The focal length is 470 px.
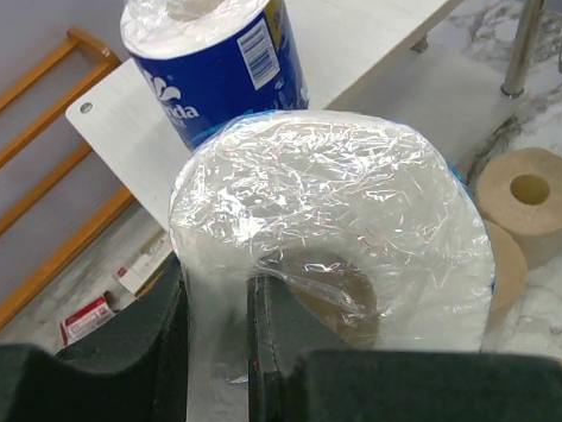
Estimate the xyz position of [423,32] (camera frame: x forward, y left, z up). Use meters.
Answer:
(0.375, -0.113, 0.141)

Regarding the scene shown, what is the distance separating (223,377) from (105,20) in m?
0.594

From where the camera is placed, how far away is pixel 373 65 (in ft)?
1.167

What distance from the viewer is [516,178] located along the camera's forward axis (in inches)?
21.84

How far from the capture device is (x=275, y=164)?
0.122 meters

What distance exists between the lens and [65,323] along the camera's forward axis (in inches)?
25.85

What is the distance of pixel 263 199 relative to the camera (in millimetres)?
121

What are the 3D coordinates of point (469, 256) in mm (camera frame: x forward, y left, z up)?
(129, -50, -12)

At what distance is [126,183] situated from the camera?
357 millimetres

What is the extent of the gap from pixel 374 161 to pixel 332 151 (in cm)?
1.1

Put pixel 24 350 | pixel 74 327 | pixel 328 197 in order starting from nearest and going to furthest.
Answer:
pixel 24 350 < pixel 328 197 < pixel 74 327

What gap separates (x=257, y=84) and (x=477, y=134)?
1.506ft

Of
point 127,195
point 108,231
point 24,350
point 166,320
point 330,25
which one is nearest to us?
point 24,350

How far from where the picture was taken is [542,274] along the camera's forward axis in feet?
1.957

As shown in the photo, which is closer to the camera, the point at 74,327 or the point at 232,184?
the point at 232,184

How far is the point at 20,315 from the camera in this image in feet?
2.386

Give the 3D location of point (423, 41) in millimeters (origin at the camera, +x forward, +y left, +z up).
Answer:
(727, -218, 261)

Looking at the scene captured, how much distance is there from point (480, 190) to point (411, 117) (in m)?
0.173

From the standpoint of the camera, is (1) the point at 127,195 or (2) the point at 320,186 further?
(1) the point at 127,195

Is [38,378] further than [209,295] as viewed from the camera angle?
No

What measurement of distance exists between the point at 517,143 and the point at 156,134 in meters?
0.549

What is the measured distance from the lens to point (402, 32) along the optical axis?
367mm

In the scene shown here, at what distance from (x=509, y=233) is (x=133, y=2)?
0.449m
